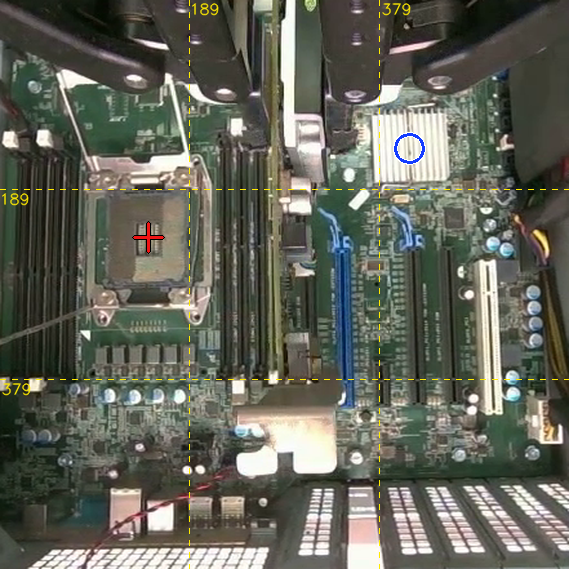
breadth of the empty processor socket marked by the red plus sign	0.049 meters.
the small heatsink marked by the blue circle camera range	0.296 meters.
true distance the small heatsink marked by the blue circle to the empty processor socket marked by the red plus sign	0.163 meters.
